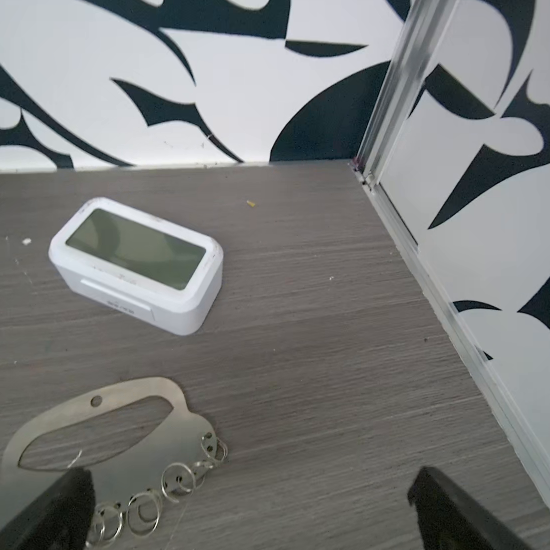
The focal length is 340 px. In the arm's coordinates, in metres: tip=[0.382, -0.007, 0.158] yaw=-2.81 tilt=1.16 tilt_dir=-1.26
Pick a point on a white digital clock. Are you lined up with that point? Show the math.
White digital clock: at (129, 258)
Spot straight below the gripper: (235, 543)
Gap right in the image: about -0.095 m
Gap up in the image: about 0.176 m
Image right, in the arm's axes = (cos(yaw), sin(yaw)) = (cos(-2.81), sin(-2.81)) = (-0.946, -0.326)
Image up, in the arm's axes = (-sin(yaw), cos(yaw)) = (0.326, -0.946)
Move = gap right * image right + gap up * image up = -0.095 * (-0.946, -0.326) + 0.176 * (0.326, -0.946) = (0.147, -0.136) m
Goal = tip + move = (0.382, -0.007) + (0.147, -0.136) = (0.529, -0.143) m
Length of the move = sqrt(0.147^2 + (-0.136)^2) = 0.200 m
Lined up (within 0.02 m)? 0.200 >= 0.02, so no
